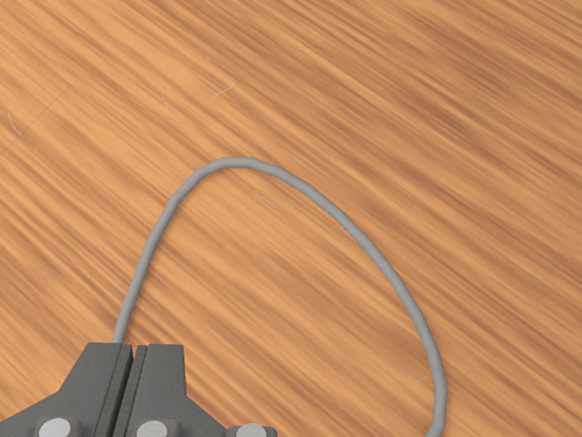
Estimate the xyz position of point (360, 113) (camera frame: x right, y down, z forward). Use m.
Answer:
(0.038, -0.057, 0.338)

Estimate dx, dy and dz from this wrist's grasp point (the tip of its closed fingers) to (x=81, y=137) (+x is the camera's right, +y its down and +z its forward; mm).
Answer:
(-88, -73, 224)

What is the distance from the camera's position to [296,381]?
11.68 inches

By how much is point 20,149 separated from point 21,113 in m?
0.023

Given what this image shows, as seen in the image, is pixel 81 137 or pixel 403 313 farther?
pixel 81 137

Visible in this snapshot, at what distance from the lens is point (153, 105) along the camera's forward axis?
345 mm

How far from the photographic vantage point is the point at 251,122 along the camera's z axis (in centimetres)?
33.9

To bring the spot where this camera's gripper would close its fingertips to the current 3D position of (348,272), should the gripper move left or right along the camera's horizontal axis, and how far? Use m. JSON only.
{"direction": "right", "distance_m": 0.058}

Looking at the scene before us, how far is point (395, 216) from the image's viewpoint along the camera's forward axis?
31.9 centimetres

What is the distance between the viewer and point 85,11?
1.200 ft

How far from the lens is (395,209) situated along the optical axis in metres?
0.320

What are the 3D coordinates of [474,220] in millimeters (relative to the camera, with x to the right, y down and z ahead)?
(92, 1, 317)

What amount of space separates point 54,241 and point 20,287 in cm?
2.9

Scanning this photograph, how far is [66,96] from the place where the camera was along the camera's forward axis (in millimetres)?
349

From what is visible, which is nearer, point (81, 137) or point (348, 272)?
point (348, 272)

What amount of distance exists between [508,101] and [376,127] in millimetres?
72

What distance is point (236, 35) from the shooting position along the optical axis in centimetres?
35.6

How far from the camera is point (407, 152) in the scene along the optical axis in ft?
1.081

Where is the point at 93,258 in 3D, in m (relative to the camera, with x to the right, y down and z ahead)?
(-0.103, 0.021, 0.320)

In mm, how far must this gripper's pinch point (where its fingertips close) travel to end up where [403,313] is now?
206

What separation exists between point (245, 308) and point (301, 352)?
35 mm

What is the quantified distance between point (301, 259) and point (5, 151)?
0.177 metres

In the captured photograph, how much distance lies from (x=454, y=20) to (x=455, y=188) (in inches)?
3.96
